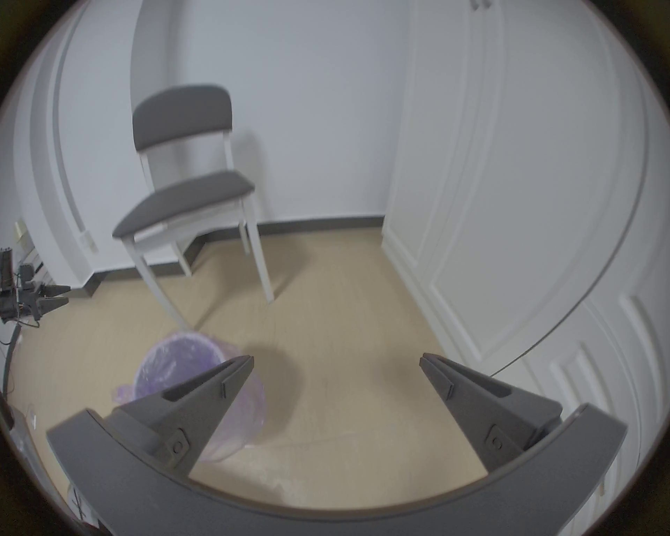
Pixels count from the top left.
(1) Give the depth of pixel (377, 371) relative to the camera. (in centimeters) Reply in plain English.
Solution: The range from the camera to pixel (377, 371) is 49.7 cm.
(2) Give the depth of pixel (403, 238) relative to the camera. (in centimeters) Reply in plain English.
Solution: The range from the camera to pixel (403, 238) is 73.4 cm.
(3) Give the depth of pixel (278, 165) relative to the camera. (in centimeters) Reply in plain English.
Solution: The range from the camera to pixel (278, 165) is 80.7 cm.
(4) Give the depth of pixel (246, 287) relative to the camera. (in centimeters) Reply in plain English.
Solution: The range from the camera to pixel (246, 287) is 73.2 cm.
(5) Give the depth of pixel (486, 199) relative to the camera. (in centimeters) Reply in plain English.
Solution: The range from the camera to pixel (486, 199) is 33.5 cm.
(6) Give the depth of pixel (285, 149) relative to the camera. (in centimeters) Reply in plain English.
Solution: The range from the camera to pixel (285, 149) is 76.3 cm.
